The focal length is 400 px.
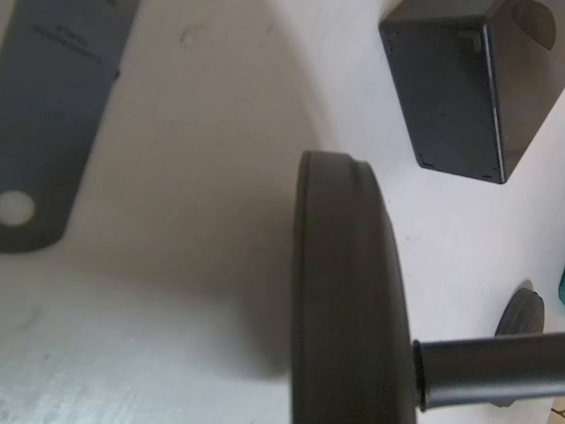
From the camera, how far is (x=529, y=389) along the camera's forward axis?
0.331ft

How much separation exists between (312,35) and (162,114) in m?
0.06

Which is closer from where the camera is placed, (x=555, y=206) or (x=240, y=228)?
(x=240, y=228)

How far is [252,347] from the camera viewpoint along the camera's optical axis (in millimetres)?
145

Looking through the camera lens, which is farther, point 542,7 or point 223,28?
point 542,7

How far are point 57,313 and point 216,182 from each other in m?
0.05

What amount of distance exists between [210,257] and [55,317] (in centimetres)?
4.0

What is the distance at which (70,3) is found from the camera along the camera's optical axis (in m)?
0.10

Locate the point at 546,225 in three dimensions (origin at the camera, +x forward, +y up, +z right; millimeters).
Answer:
(363, -13, 272)

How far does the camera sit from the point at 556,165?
1.132 feet

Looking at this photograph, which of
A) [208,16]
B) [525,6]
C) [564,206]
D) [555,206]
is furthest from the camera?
[564,206]

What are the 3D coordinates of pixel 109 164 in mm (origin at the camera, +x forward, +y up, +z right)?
(106, 10, -40)

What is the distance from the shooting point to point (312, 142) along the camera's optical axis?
145 mm

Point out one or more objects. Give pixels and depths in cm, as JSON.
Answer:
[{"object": "black box", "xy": [483, 51], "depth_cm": 12.6}, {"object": "steel ruler", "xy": [44, 77], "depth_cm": 9.6}]

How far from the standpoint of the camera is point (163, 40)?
0.354ft

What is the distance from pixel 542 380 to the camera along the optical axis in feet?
0.33

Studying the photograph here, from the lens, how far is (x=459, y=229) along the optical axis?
23.3 cm

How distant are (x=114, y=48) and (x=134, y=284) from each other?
0.180ft
